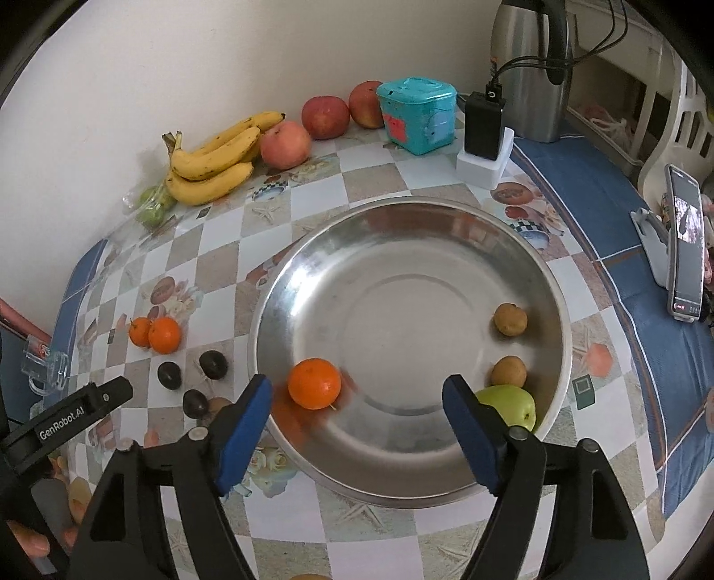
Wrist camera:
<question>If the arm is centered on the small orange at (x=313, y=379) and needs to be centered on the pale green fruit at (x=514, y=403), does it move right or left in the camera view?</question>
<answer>right</answer>
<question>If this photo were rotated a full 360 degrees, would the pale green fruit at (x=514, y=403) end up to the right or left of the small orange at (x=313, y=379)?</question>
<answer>right</answer>
